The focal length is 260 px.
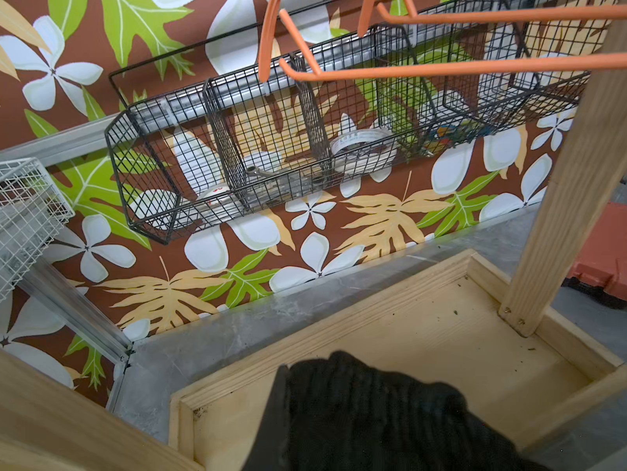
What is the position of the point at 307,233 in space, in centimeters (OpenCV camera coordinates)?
(-1.6, -0.4, 54.3)

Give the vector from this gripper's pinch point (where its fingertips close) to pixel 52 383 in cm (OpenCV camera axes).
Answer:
(-19.3, 5.6, 9.3)

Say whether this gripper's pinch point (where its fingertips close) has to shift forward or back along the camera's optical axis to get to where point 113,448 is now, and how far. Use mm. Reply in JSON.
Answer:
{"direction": "forward", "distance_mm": 128}

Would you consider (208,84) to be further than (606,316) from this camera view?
No

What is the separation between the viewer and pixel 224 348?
1.660 ft

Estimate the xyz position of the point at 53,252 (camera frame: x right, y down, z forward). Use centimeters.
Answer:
(-45.2, 2.8, 42.5)

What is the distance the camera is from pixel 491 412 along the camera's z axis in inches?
14.28

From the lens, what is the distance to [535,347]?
0.410m

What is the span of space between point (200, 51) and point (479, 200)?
0.602 metres

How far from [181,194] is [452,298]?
502 millimetres

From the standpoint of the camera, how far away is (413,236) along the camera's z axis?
622 millimetres

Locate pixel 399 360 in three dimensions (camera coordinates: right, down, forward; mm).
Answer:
(134, 184, 428)

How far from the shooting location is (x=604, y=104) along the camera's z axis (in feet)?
0.802

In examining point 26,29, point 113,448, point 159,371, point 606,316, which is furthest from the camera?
point 159,371

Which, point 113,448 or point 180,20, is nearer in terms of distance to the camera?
point 113,448

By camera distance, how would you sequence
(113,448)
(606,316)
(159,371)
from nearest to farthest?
(113,448) < (606,316) < (159,371)

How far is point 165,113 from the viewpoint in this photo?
0.330m

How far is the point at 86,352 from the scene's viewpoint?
1.633ft

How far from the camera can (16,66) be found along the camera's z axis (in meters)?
0.287

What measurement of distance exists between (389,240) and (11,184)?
2.084 feet

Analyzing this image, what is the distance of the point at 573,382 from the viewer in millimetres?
371

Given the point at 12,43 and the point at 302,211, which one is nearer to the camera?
the point at 12,43

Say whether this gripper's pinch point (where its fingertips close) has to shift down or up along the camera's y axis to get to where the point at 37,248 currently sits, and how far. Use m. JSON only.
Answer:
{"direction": "up", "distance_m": 0.035}

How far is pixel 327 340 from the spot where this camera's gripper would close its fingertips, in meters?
0.389

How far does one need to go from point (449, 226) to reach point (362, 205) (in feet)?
0.779

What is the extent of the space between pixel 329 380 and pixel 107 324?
0.656 meters

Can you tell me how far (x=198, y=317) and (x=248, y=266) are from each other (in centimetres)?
18.0
